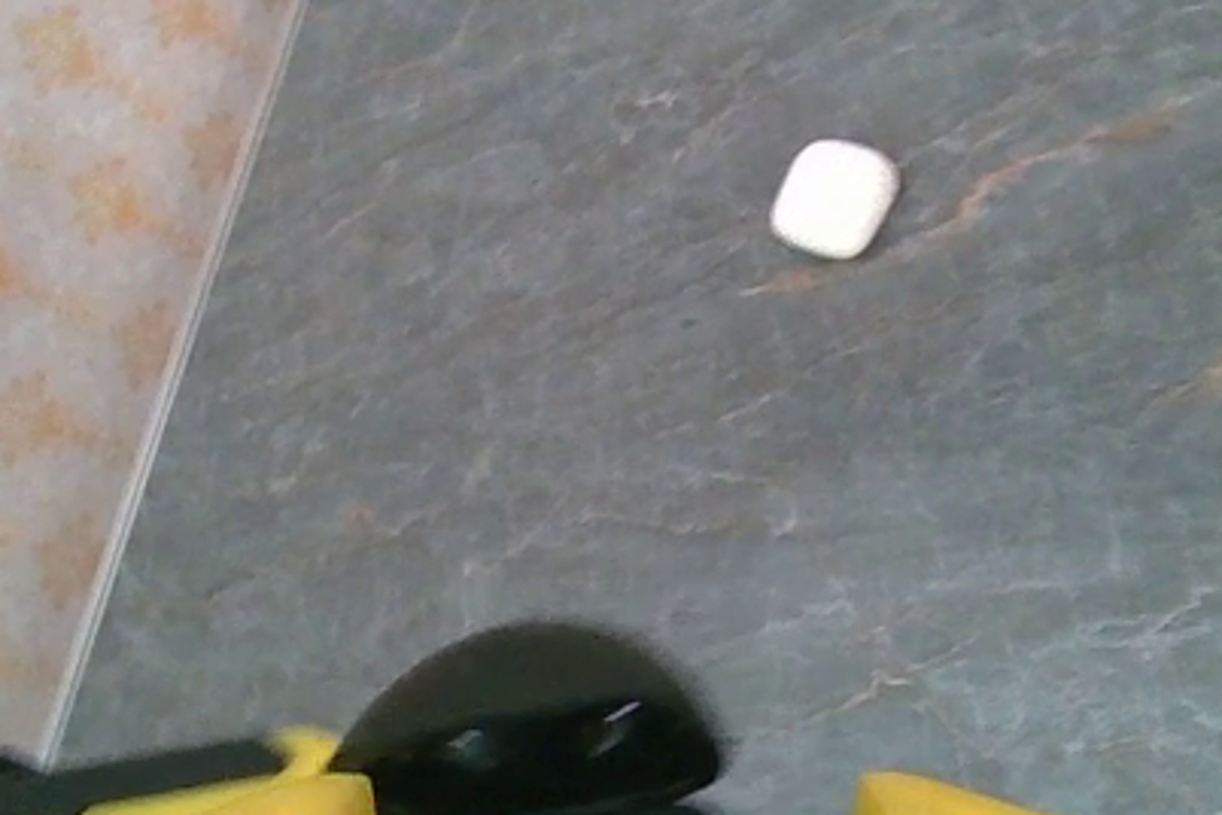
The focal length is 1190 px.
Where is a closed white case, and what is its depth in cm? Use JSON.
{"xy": [834, 202], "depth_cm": 46.4}
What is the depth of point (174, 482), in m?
0.657
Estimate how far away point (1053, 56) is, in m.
0.454
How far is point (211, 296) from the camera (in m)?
0.699
